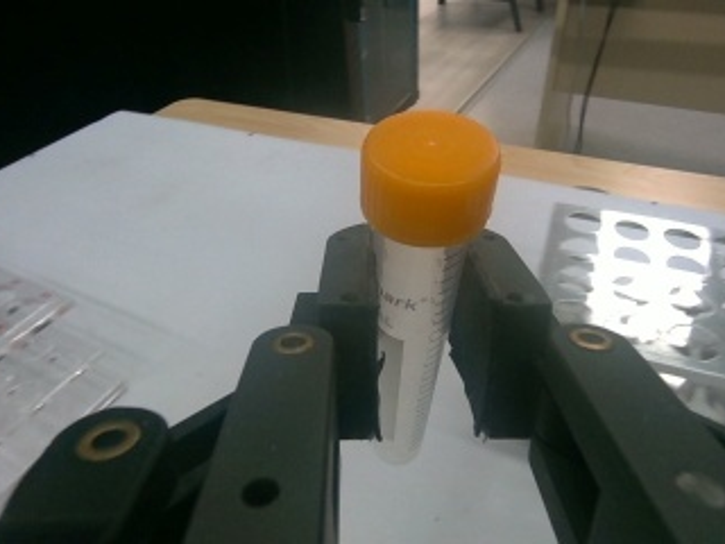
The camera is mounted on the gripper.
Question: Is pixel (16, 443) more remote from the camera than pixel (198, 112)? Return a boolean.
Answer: False

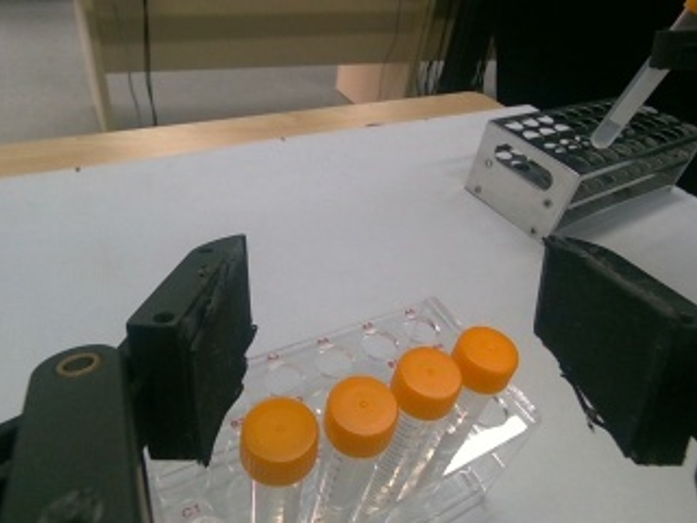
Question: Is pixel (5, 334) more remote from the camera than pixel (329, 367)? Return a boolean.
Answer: True

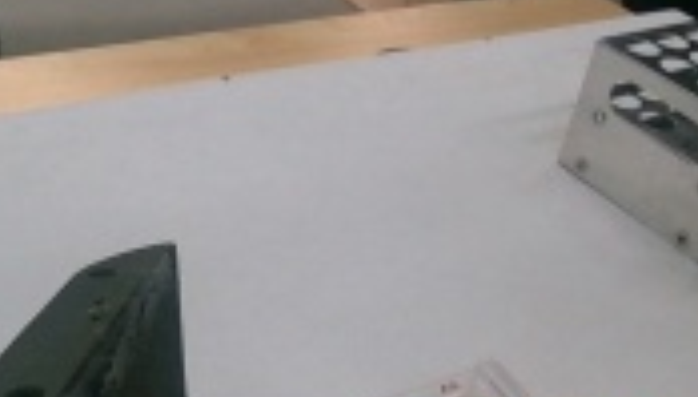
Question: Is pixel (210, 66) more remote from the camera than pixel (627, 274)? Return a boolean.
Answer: True

